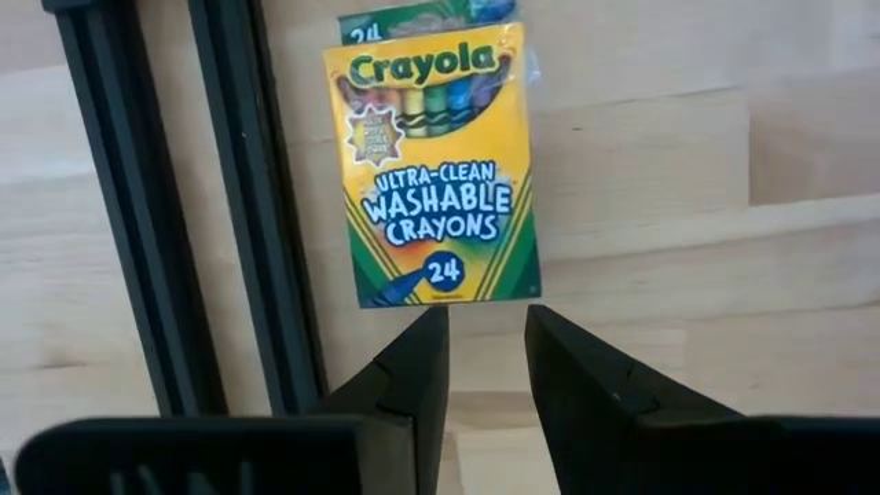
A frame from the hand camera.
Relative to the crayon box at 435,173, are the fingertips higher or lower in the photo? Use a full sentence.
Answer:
The fingertips are lower in the photo.
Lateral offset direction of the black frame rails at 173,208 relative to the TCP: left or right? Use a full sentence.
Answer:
In the photo, the black frame rails at 173,208 are found to the left of the gripper.
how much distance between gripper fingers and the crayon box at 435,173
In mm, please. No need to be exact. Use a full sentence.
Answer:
From the fingertips, the distance to the crayon box at 435,173 comes to 72 mm.
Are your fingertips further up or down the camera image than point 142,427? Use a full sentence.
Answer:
In the camera image, the fingertips appear further up.
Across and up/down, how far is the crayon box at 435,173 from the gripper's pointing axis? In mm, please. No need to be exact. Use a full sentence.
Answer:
To line the gripper up with the crayon box at 435,173 in its own frame, it should move 14 mm to the left and 27 mm up.
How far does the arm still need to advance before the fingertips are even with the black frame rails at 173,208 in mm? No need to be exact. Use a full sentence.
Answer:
Only counting the approach direction, the black frame rails at 173,208 are forward of the fingertip plane by 101 mm.
